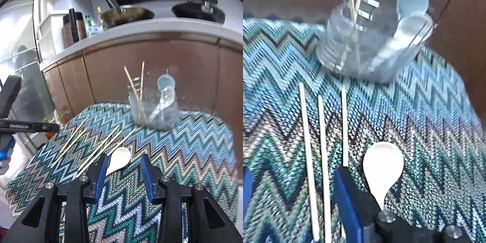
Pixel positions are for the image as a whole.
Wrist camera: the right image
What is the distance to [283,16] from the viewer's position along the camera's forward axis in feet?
1.21

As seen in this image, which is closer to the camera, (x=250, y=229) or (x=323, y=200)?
(x=250, y=229)

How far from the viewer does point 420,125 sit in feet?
1.19

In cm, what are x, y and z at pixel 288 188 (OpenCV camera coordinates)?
(-7.3, 6.7, 21.9)

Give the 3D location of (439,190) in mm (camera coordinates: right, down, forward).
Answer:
(110, 94, 309)

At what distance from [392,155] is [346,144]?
0.06 metres

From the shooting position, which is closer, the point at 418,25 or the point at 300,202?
the point at 300,202

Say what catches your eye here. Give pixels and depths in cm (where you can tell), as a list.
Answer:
- clear utensil holder [368,44]
- zigzag-patterned cloth [257,67]: 28.3 cm
- white spoon [381,170]: 26.5 cm

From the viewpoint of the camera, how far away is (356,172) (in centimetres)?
26.6

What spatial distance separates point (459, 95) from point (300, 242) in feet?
1.30

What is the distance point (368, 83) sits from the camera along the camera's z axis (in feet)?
1.19

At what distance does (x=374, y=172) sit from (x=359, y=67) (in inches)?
5.98

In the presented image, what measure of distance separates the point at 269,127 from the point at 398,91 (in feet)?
0.72

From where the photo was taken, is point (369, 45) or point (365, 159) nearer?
point (365, 159)

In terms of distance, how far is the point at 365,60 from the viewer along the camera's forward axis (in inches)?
12.70

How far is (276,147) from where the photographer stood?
23.6 cm

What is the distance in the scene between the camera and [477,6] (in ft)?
1.56

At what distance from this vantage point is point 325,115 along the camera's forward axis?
0.29 m
